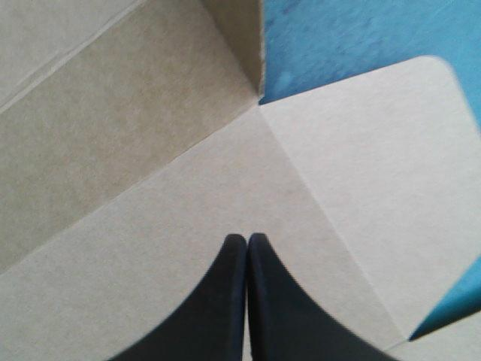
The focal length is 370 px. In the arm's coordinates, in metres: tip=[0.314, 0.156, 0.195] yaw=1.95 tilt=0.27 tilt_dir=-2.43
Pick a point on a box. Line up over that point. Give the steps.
Box: at (151, 189)
Going straight down, the gripper lands at: (256, 199)
Error right in the image ≈ -0.062 m
Error up in the image ≈ 0.004 m
Image right, in the arm's axes = (cos(yaw), sin(yaw)) = (cos(1.95), sin(1.95)) = (-0.370, 0.929)
Image up, in the arm's axes = (-sin(yaw), cos(yaw)) = (-0.929, -0.370)
Move = error right · image right + error up · image up = -0.062 · (-0.370, 0.929) + 0.004 · (-0.929, -0.370) = (0.019, -0.059) m
Goal = tip + move = (0.314, 0.156) + (0.019, -0.059) = (0.333, 0.097) m
Distance to move = √(0.019² + (-0.059)²) = 0.062 m
Lined up to begin with (within 0.02 m)? 0.062 ≥ 0.02, so no
